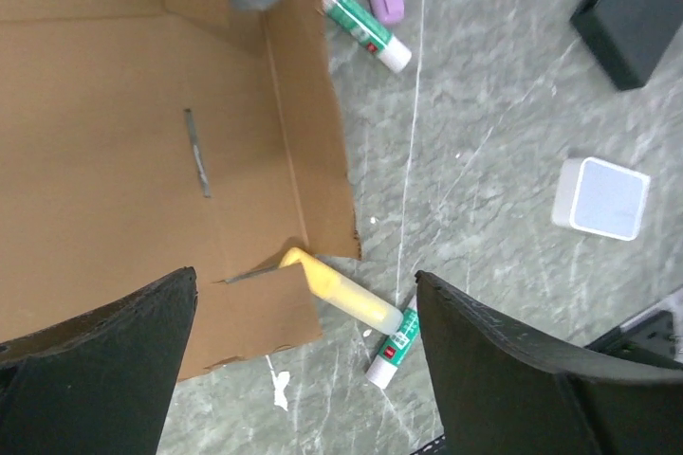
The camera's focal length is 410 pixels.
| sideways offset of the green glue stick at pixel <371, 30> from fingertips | 0.040 m to the right |
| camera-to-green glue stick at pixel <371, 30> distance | 0.296 m |
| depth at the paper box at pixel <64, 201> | 0.253 m |
